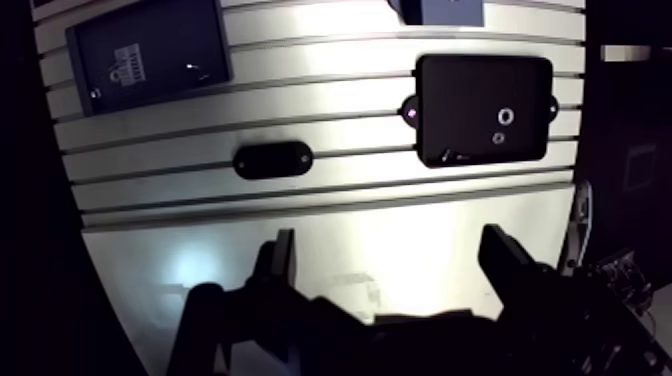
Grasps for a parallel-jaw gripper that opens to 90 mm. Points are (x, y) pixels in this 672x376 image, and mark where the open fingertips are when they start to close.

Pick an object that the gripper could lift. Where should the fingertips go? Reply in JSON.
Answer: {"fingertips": [[71, 76], [100, 66]]}

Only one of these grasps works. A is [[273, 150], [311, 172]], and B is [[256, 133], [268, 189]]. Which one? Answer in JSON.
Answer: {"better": "B", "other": "finger_hits_object"}

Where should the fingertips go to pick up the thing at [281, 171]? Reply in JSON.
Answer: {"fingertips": [[262, 139], [271, 182]]}

